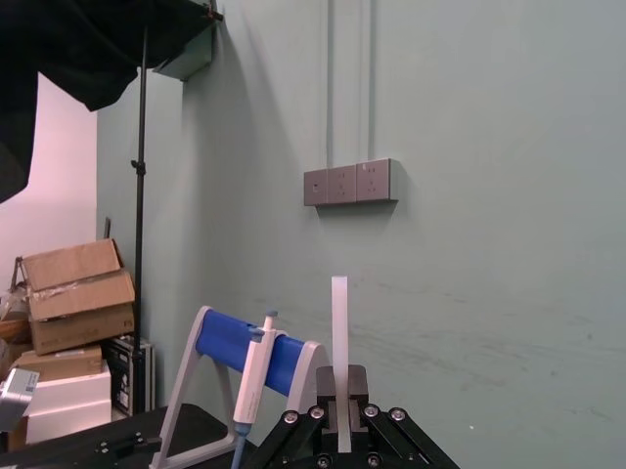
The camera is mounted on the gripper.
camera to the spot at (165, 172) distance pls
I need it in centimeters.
165 centimeters
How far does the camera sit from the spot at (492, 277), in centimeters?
68 centimeters
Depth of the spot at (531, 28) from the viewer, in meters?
0.64 meters
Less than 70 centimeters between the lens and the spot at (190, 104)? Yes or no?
no
